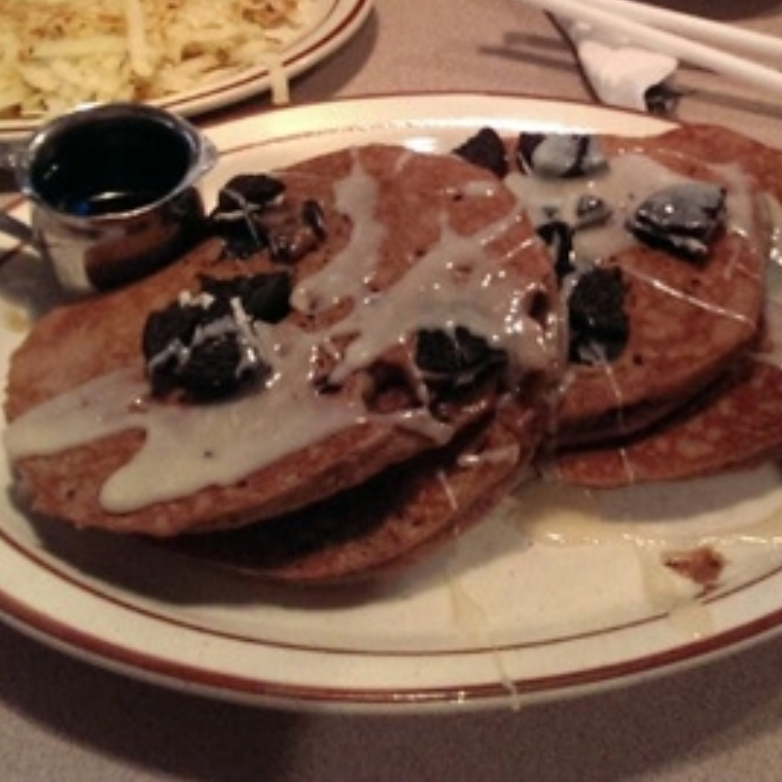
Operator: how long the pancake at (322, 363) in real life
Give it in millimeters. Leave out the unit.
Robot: 181
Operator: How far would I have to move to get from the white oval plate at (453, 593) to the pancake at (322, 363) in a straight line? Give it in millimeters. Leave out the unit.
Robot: 84
